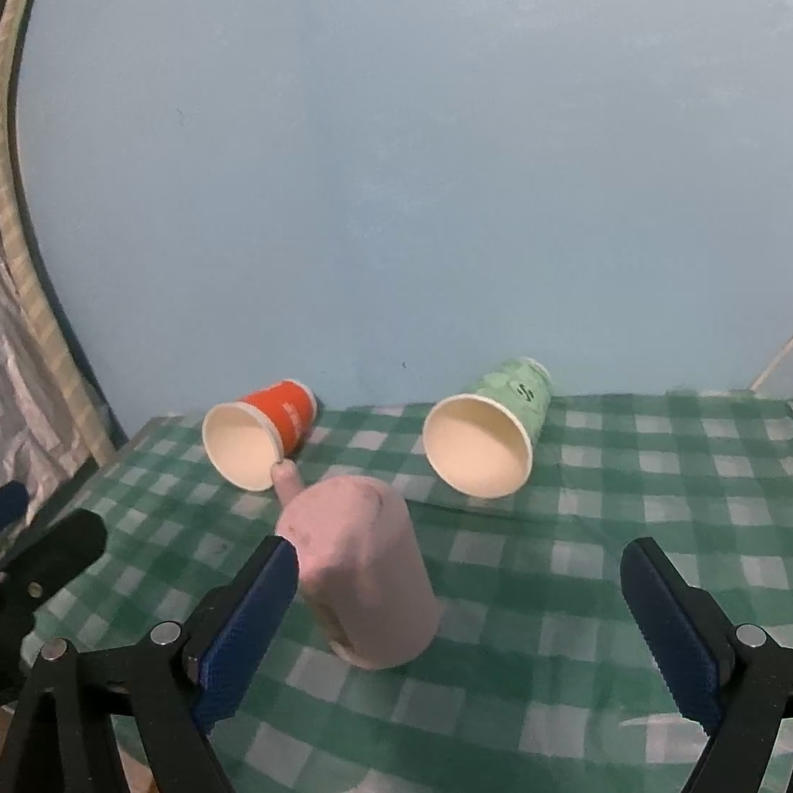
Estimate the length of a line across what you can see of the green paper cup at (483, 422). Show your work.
Physical size ≈ 7.9 cm
Edge pixels: (432, 408), (537, 437)
Size in the image = √((537 − 432)² + (437 − 408)²) = 109 px
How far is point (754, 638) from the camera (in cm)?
6.5
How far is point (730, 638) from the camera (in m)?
0.066
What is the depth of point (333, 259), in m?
0.404
